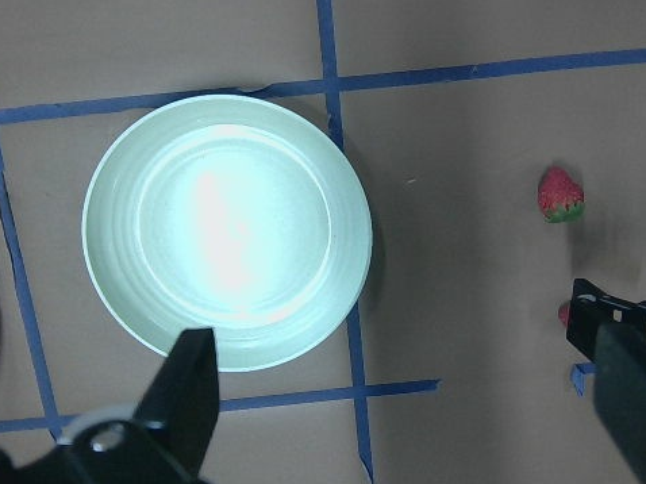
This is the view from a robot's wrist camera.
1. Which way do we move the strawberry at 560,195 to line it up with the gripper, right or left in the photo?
left
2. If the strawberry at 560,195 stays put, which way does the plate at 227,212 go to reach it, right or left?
right
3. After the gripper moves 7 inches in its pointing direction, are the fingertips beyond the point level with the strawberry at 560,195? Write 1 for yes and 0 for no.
0
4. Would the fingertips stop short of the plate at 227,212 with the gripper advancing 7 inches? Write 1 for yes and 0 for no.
1
